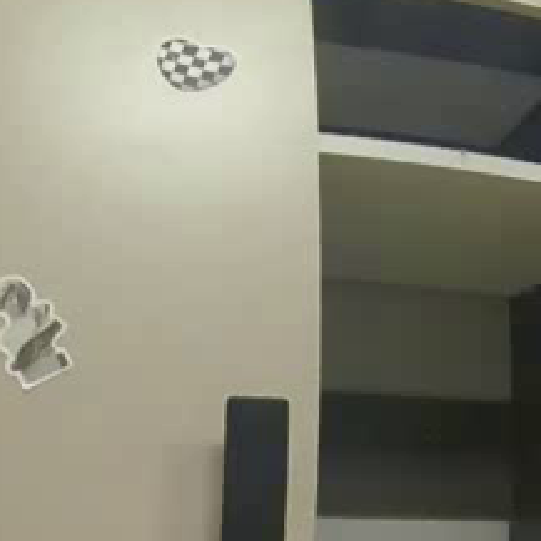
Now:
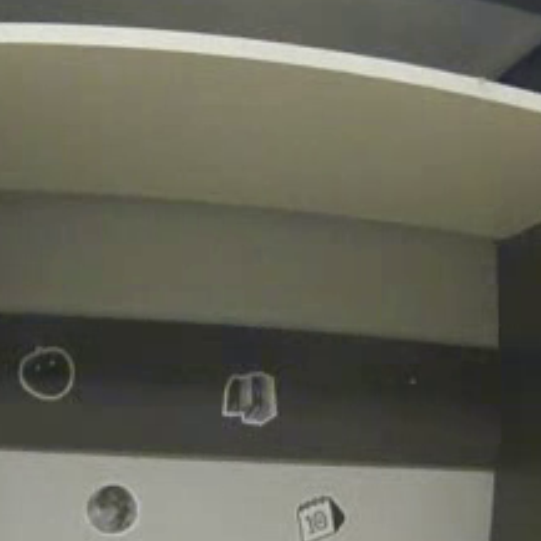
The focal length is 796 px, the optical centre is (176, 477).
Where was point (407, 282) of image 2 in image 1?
[422, 340]
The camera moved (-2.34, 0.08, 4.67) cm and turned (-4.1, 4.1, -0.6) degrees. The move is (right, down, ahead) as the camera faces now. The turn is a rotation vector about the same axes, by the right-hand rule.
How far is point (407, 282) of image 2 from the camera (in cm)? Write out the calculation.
Same point in image 1: (422, 340)
Lens distortion: too large to triangulate
Estimated depth ≈ 64.8 cm
